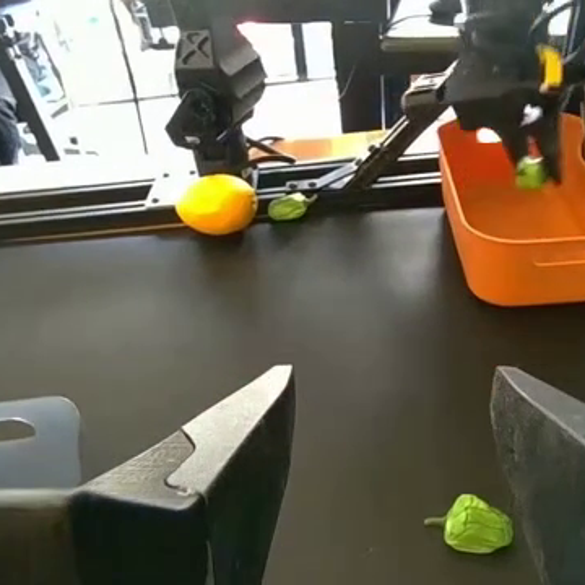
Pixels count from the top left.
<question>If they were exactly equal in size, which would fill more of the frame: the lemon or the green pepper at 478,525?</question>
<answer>the green pepper</answer>
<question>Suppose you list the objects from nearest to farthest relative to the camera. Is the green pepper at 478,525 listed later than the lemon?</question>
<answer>no</answer>
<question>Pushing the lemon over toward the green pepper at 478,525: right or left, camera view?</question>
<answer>right</answer>
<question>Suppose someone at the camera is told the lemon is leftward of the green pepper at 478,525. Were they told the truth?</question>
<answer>yes</answer>
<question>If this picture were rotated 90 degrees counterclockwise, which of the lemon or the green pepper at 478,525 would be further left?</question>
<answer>the lemon</answer>
